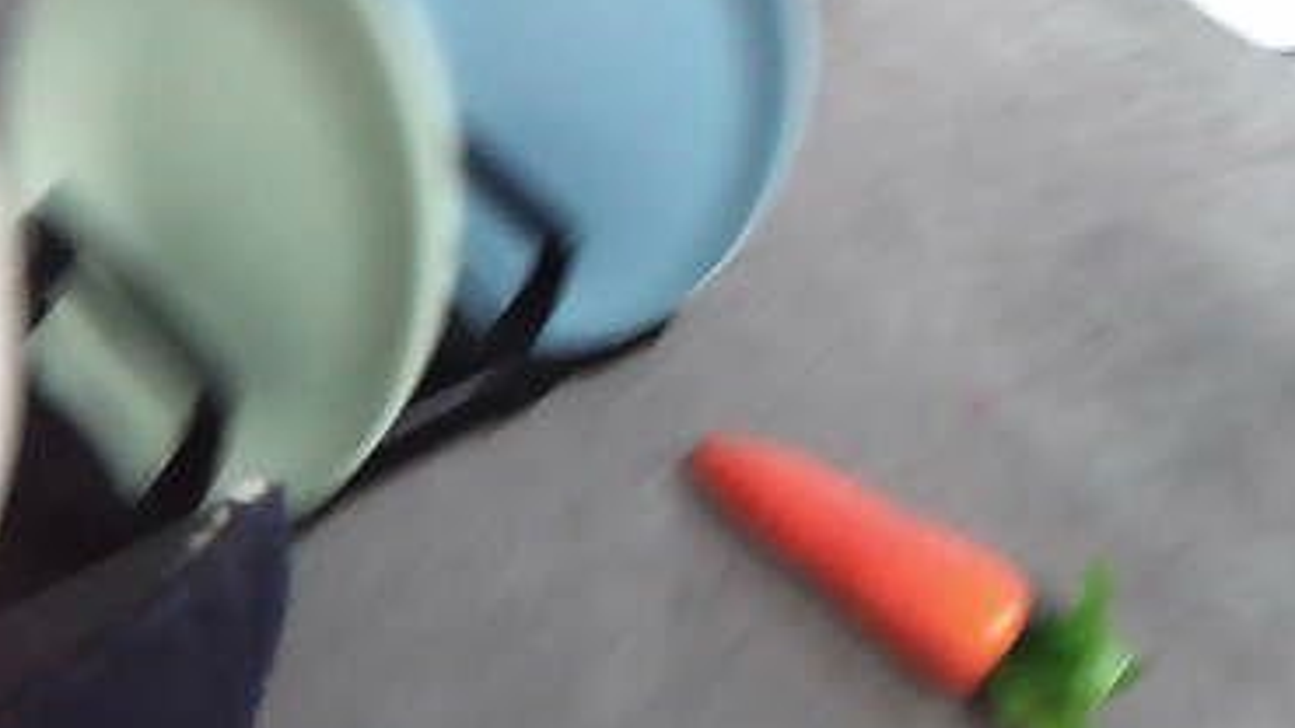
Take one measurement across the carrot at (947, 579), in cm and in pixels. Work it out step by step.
True size: about 16.9 cm
Edges: (726, 435), (1116, 689)
Size in pixels = sqrt((1116 - 726)^2 + (689 - 435)^2) = 465 px
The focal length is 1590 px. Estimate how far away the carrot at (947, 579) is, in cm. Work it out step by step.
Distance from the camera = focal length * true size / size in pixels = 1590 * 16.9 / 465 = 57.8 cm
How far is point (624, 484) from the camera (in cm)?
58.0
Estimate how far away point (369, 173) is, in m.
0.48
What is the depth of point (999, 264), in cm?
75.1
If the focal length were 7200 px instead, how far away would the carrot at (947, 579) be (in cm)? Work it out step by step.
Distance from the camera = focal length * true size / size in pixels = 7200 * 16.9 / 465 = 261.7 cm
